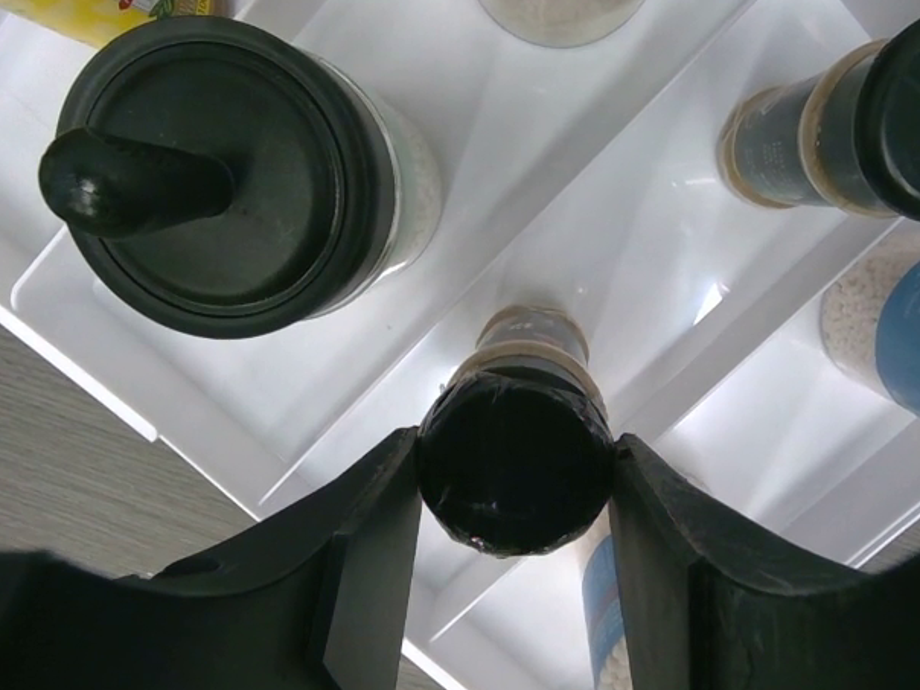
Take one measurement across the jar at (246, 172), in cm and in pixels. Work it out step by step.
Actual size ~ 6.0 cm
Endpoints: (171, 327), (304, 54)
Size in the image = sqrt((304 - 171)**2 + (327 - 54)**2) = 304 px
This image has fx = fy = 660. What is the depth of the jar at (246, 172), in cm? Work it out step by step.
Depth = focal length * actual size / size in the image = 660 * 6.0 / 304 = 13.0 cm
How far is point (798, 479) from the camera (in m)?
0.261
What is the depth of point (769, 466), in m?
0.260
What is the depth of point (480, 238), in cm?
23.7
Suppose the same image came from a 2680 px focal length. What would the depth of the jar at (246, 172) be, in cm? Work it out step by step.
Depth = focal length * actual size / size in the image = 2680 * 6.0 / 304 = 52.9 cm
